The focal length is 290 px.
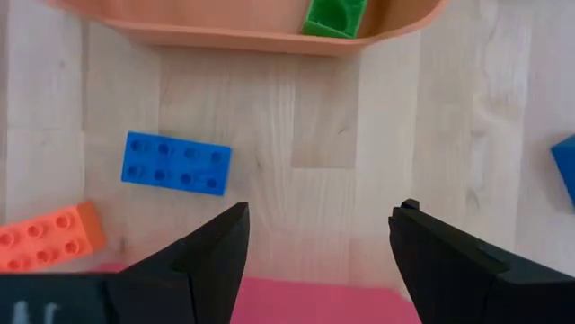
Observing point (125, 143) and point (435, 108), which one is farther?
point (435, 108)

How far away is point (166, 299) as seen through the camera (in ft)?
0.16

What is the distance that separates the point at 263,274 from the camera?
0.21 meters

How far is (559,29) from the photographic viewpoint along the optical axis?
9.12 inches

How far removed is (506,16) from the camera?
0.741 ft

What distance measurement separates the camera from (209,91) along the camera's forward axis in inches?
7.87

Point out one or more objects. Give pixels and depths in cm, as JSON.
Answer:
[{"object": "orange block", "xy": [45, 236], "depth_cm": 17.2}, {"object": "green block", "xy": [334, 16], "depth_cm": 18.2}, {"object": "blue block", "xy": [176, 164], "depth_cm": 17.9}]

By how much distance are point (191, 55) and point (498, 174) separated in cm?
24.9

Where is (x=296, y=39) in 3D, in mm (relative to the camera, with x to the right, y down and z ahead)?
(4, -66, 155)

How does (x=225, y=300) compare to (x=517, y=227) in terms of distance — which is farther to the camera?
(x=517, y=227)

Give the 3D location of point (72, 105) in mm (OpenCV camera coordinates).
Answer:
(-142, -38, 189)

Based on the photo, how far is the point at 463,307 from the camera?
0.216ft

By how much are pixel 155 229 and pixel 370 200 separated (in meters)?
0.15

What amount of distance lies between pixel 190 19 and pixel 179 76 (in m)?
0.04

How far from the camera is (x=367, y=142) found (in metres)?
0.21

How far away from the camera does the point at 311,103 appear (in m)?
0.21

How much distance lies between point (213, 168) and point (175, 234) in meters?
0.06
